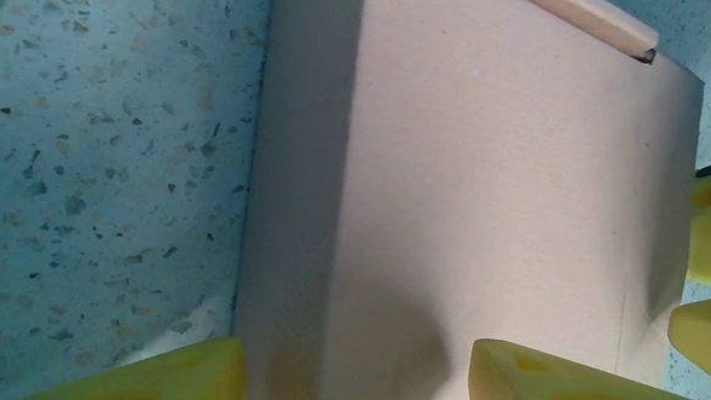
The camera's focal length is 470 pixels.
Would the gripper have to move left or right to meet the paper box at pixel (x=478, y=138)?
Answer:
right
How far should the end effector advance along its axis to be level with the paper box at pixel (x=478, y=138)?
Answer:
0.9 in
